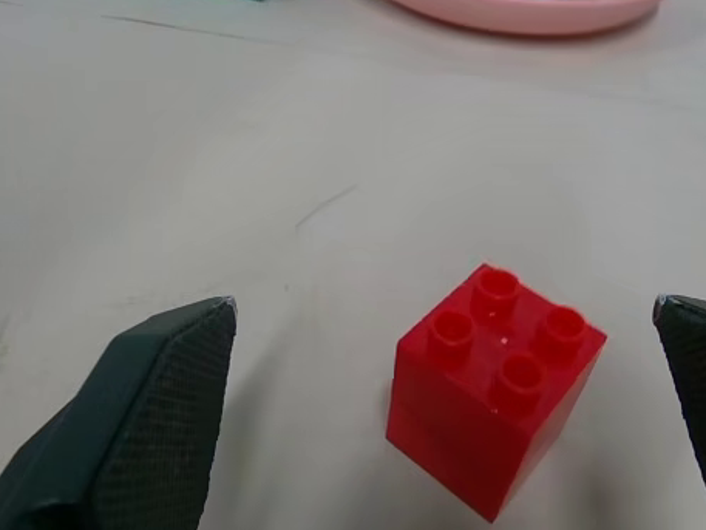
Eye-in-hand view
Operator: So how far away from us is pixel x=606, y=65 in this picture? Round it. Answer in a sentence.
Robot: Looking through the camera, pixel x=606, y=65 is about 26 centimetres away.
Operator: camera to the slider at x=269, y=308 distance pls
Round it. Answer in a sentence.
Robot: I can't tell, because I don't see any slider.
Operator: the depth at the small red plastic studded cube at x=495, y=387? Round it. Answer in a sentence.
Robot: The z-distance from the camera to the small red plastic studded cube at x=495, y=387 is 10 centimetres.
Operator: how far between pixel x=400, y=499 and pixel x=274, y=348
Round it. Answer in a sentence.
Robot: The vector from pixel x=400, y=499 to pixel x=274, y=348 has a length of 5 centimetres.
